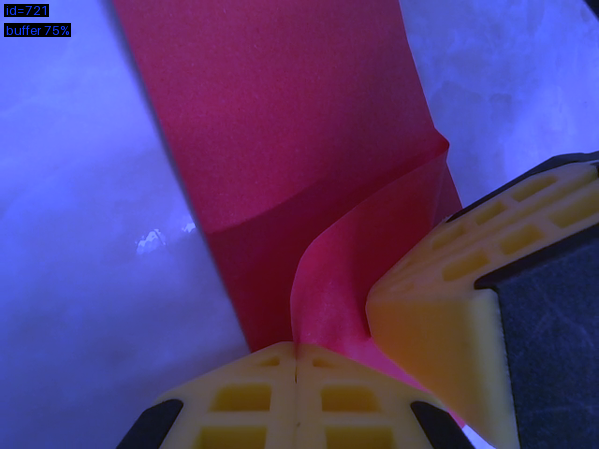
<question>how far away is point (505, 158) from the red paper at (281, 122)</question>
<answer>11.2 cm</answer>
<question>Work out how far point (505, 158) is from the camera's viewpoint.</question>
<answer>15.9 cm</answer>
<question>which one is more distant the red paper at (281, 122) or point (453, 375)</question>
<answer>the red paper at (281, 122)</answer>
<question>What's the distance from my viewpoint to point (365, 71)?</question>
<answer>11.7 cm</answer>
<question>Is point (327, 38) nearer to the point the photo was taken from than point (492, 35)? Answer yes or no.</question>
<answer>yes</answer>
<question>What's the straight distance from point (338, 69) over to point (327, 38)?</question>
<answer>0.9 cm</answer>
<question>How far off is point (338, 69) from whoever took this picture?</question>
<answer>11.1 cm</answer>
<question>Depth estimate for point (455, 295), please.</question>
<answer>6.9 cm</answer>
